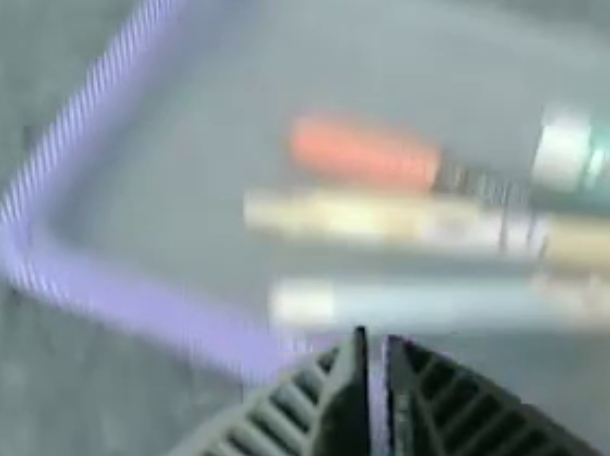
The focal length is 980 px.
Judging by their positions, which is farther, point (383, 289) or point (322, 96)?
point (322, 96)

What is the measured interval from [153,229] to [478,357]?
0.291ft

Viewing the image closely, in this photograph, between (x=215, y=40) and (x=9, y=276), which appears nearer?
(x=9, y=276)

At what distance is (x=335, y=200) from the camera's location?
0.855ft

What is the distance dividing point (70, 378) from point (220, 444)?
0.13 m

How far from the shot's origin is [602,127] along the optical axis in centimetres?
27.1

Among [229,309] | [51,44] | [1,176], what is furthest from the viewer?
[51,44]

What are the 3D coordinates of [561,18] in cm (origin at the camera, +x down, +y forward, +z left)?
(-6.6, 29.9, -8.0)

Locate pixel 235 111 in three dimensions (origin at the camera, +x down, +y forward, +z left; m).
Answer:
(-0.033, 0.279, 0.019)

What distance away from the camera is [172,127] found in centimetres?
27.7

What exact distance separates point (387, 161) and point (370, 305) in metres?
0.04

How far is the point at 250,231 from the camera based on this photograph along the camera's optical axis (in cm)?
25.6

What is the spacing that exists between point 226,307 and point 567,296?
8.4 cm

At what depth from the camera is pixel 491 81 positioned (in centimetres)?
28.5

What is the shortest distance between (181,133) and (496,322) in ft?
0.33

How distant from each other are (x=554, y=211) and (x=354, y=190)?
0.178ft

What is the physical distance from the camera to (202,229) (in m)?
0.26

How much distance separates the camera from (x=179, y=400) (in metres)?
0.23

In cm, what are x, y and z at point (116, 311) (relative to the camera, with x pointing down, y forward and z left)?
(2.0, 24.5, 4.4)

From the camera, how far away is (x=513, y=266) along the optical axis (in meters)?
0.25

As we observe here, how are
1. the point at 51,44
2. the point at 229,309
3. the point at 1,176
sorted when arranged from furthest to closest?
the point at 51,44
the point at 1,176
the point at 229,309

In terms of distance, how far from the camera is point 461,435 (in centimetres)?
11.3
